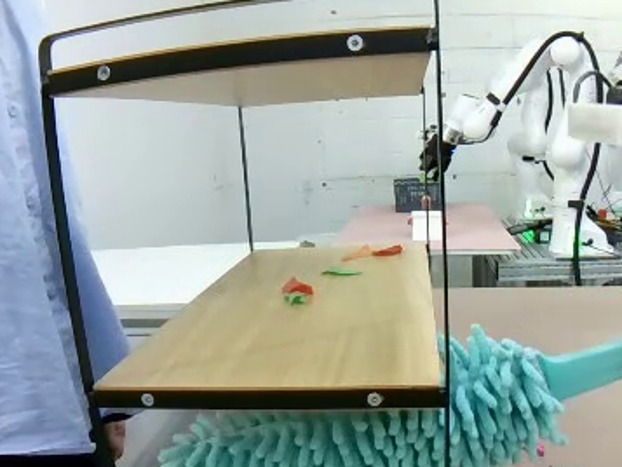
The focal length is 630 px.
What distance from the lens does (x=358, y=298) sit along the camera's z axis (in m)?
0.48

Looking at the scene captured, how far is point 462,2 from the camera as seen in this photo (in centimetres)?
338.1

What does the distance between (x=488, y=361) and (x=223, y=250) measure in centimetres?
133.7

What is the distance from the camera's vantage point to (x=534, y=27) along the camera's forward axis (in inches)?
131.50

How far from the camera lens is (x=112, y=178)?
2265 millimetres

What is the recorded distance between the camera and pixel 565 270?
77.66 inches

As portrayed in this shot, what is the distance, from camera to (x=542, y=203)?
249.3cm

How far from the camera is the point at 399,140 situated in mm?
3527

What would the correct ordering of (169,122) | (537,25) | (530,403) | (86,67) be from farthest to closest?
1. (537,25)
2. (169,122)
3. (530,403)
4. (86,67)

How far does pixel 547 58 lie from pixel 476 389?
1.83 m

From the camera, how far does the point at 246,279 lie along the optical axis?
0.57 m

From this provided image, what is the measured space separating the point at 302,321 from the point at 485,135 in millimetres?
1696

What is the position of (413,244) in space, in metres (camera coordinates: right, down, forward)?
(0.110, 0.011, 0.670)

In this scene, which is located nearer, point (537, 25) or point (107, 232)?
point (107, 232)

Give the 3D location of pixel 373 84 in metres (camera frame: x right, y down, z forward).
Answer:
(0.038, -0.093, 0.383)

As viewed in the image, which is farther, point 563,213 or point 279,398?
point 563,213

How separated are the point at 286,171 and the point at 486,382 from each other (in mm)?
3317

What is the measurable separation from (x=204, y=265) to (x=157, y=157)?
4.396 feet

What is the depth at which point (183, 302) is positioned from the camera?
1164 millimetres

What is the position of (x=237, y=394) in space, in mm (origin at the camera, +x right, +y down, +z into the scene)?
(-40, 85, 326)

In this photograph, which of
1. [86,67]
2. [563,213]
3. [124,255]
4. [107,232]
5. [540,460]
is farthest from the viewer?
[107,232]

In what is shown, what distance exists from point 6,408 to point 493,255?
5.637ft

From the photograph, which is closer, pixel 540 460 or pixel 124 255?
pixel 540 460
